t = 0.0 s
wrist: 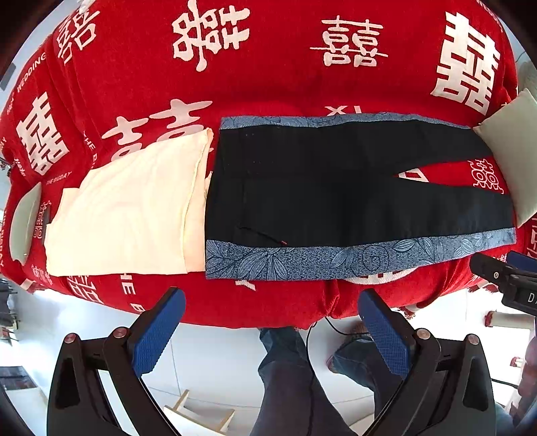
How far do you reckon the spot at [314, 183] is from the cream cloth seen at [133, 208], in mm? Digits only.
388
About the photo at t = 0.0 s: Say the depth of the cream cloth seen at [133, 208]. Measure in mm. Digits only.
395
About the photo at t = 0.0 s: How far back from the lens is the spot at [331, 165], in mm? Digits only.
371
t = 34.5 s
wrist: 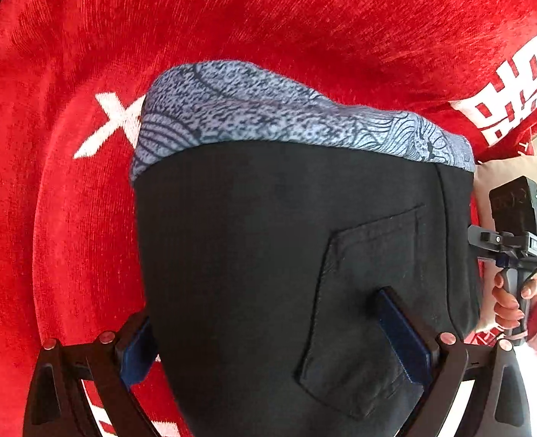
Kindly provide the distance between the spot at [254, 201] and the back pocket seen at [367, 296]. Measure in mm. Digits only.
69
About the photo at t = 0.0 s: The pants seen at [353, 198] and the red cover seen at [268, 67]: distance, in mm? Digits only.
359
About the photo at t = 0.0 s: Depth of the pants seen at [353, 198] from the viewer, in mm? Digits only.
340
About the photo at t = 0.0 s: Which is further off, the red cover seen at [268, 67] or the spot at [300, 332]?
spot at [300, 332]
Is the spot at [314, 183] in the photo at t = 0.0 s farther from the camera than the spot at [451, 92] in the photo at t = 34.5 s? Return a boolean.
True
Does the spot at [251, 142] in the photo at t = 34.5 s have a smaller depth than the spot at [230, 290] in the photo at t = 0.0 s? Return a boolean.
True
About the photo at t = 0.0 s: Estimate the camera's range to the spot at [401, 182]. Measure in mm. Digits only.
329
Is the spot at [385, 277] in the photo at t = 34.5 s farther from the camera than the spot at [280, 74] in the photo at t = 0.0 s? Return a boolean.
False
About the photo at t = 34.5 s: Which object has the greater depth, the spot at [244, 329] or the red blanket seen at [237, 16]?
red blanket seen at [237, 16]
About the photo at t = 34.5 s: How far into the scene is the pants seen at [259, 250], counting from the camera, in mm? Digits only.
83
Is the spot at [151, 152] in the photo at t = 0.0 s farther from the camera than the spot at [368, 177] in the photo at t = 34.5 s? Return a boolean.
True
